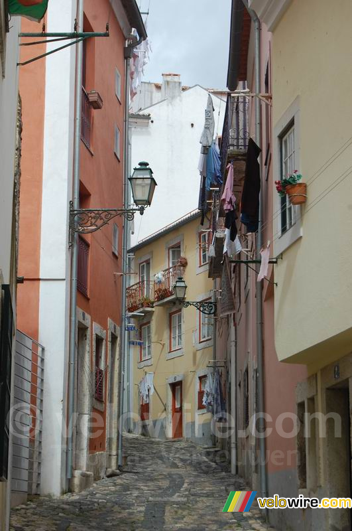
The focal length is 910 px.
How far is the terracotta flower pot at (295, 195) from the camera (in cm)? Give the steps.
Opposite edges: (296, 183), (296, 205)
Real size ~ 22.3 cm
Size in pixels = 205 - 183 = 22 px
Distance from the camera = focal length * real size / size in pixels = 910 * 22.3 / 22 = 922.4 cm
